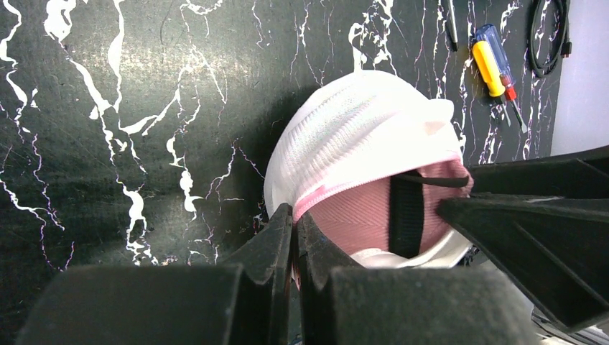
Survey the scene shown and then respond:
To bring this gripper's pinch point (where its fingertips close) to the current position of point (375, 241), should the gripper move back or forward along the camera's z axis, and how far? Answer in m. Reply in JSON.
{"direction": "forward", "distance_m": 0.051}

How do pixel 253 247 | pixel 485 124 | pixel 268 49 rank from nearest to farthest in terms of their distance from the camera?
pixel 253 247, pixel 268 49, pixel 485 124

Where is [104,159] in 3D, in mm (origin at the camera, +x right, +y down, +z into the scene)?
(-114, -10, 181)

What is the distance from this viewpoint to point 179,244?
0.701ft

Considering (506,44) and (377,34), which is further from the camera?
(506,44)

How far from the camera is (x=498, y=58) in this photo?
398 millimetres

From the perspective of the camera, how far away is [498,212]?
0.517 ft

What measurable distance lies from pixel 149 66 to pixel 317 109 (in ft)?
0.347

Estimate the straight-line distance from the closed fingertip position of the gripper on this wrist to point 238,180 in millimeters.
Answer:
94

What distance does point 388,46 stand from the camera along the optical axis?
0.995 feet

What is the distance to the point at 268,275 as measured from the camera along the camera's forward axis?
68mm

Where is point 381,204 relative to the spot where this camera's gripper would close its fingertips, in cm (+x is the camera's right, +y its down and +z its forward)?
(5.6, 0.1, 5.1)

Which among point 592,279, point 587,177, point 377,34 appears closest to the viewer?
point 592,279

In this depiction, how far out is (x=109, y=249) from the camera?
18.9 centimetres

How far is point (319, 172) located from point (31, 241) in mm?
161

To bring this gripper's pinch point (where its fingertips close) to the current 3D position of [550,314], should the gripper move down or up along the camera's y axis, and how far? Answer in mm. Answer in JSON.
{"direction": "down", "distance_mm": 50}

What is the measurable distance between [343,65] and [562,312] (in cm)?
22.4

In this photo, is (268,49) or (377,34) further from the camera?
(377,34)

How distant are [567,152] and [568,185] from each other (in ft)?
1.970

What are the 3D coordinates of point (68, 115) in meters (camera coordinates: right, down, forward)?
(-0.127, -0.033, 0.169)

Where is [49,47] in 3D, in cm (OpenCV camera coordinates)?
(-13.0, -6.7, 16.0)

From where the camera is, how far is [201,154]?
0.213 meters

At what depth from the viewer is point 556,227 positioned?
14.4cm

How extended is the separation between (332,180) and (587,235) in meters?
0.117

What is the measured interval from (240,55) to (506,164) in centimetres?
18.9

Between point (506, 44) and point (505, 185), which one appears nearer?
point (505, 185)

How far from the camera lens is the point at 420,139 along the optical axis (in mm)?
159
